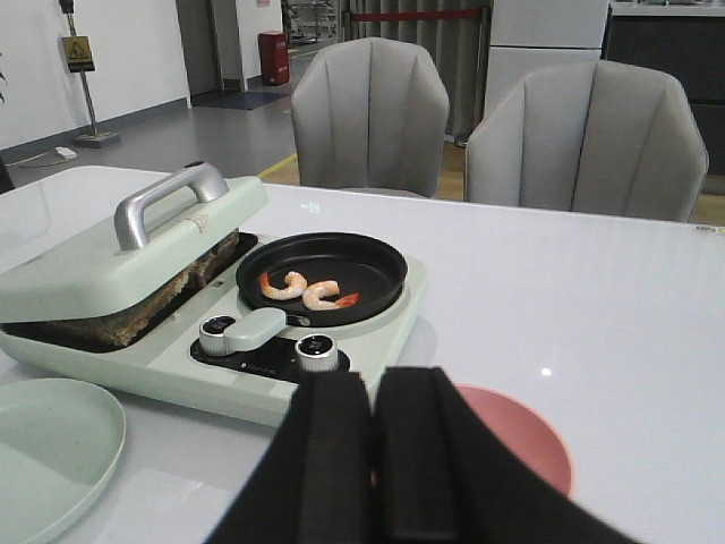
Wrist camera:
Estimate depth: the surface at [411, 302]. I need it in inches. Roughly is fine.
20 in

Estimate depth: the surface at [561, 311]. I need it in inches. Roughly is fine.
24 in

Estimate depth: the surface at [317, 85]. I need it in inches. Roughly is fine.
68 in

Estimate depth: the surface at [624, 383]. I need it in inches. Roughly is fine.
20 in

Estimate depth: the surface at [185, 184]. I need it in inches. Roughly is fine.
20 in

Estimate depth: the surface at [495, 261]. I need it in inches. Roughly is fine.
28 in

